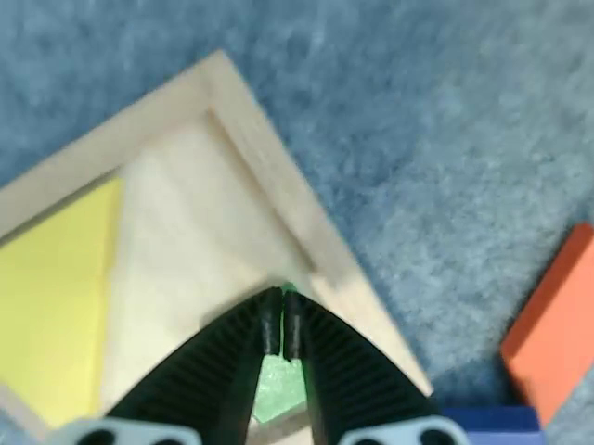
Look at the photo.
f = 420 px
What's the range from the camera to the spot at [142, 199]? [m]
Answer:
0.115m
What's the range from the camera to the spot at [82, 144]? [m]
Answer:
0.107m
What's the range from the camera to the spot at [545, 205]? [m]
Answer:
0.122m
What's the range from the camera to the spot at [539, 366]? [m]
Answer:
0.129m
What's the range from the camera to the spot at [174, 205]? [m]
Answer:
0.117m
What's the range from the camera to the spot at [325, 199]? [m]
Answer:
0.119m
